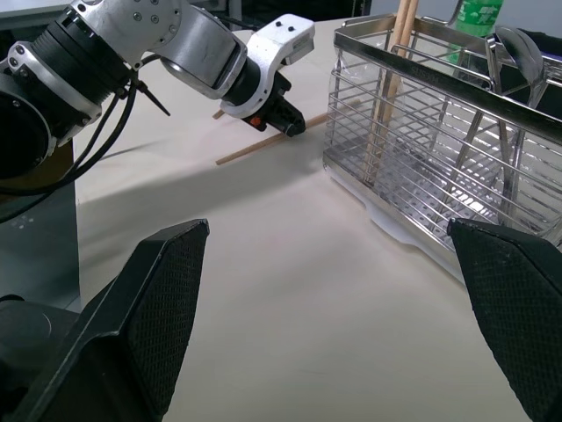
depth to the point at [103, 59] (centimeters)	24.2
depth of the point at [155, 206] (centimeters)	33.5
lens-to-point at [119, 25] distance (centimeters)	23.8
